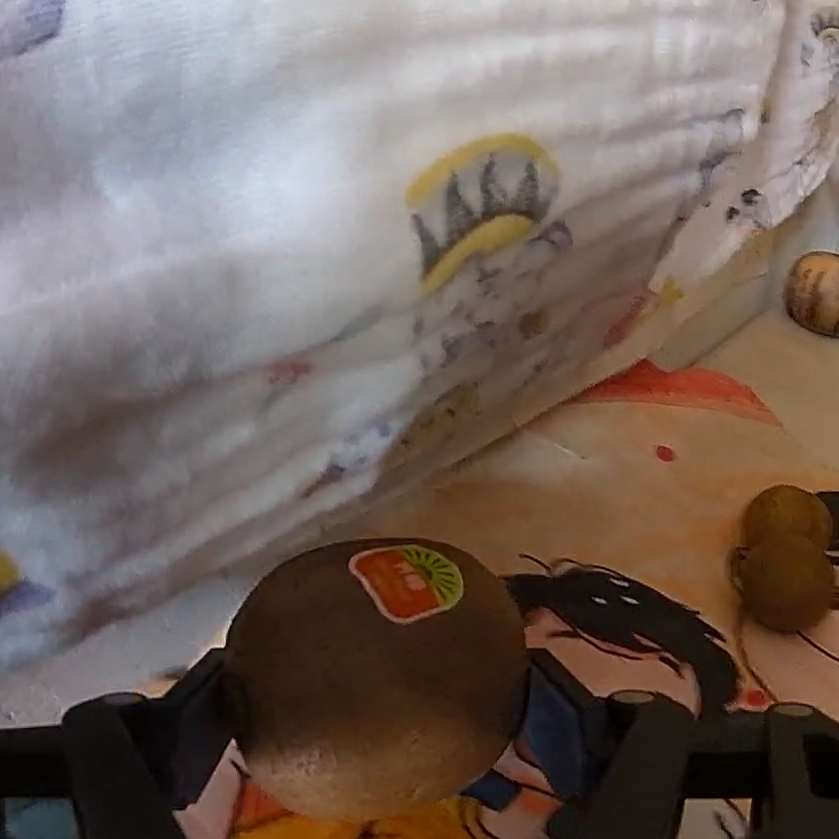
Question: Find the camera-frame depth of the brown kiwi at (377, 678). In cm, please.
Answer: 11.9

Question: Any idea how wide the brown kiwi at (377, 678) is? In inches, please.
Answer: 2.2

